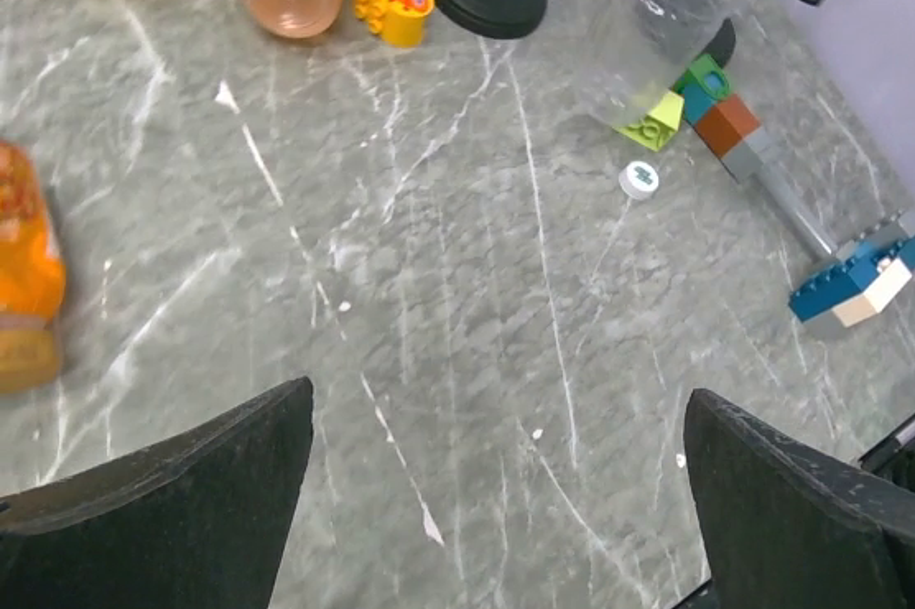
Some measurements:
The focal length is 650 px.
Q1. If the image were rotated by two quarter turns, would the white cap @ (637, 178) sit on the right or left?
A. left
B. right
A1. A. left

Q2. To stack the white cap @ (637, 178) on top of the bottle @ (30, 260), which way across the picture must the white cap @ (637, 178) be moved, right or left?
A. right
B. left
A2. B. left

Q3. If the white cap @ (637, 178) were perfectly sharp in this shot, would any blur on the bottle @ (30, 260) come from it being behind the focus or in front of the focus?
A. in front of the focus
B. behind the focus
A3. A. in front of the focus

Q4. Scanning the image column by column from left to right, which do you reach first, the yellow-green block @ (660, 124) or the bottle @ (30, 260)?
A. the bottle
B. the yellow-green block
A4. A. the bottle

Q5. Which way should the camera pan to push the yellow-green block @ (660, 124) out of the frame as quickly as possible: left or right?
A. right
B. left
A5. B. left

